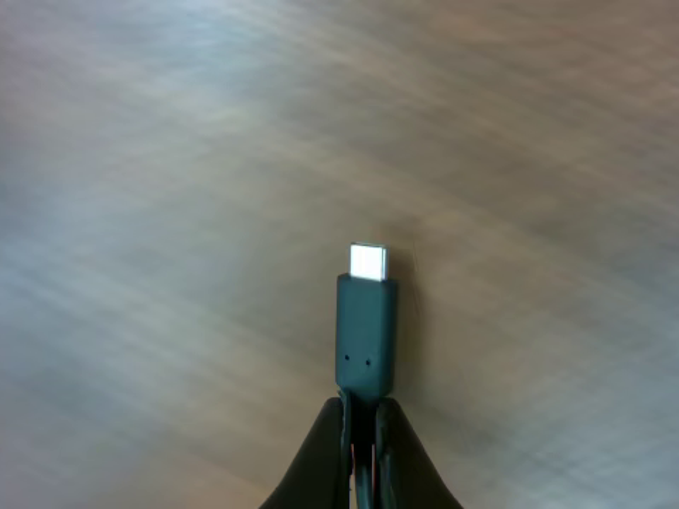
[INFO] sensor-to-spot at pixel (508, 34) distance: 8.4 cm
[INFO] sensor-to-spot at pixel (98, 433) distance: 12.4 cm
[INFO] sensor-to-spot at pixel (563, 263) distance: 9.0 cm
